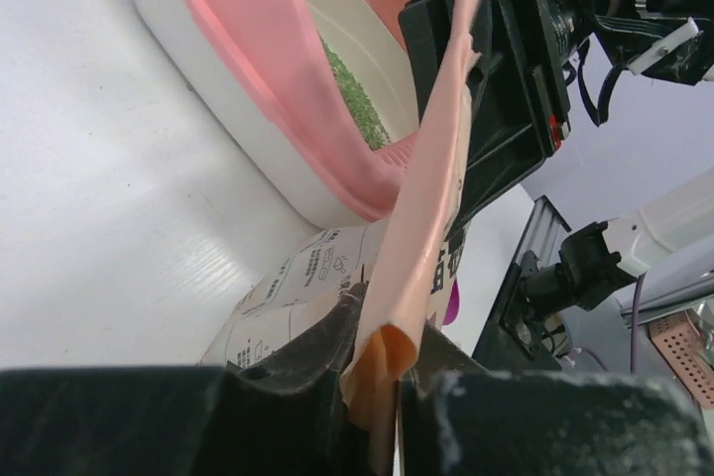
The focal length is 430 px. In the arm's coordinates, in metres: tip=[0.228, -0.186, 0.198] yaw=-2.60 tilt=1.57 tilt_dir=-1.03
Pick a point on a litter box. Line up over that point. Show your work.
Litter box: at (242, 45)
Where the gripper would land: (189, 418)
Offset right in the picture: about -0.069 m (as if seen from straight overhead; perspective puts the point's pixel right of the landing spot)
Offset up in the picture: about 0.247 m
Picture right, in the arm's axes = (cos(yaw), sin(yaw)) = (cos(-2.60), sin(-2.60)) = (-0.857, -0.516)
Picture up, in the arm's axes = (-sin(yaw), cos(yaw)) = (0.516, -0.857)
Move = offset right * picture right + offset up * picture up = -0.069 * (-0.857, -0.516) + 0.247 * (0.516, -0.857) = (0.187, -0.176) m
Goal = tip + move = (0.228, -0.186) + (0.187, -0.176) = (0.415, -0.362) m
Distance to move = sqrt(0.187^2 + (-0.176)^2) = 0.257 m
Already lined up (within 0.02 m)? 0.257 >= 0.02, so no
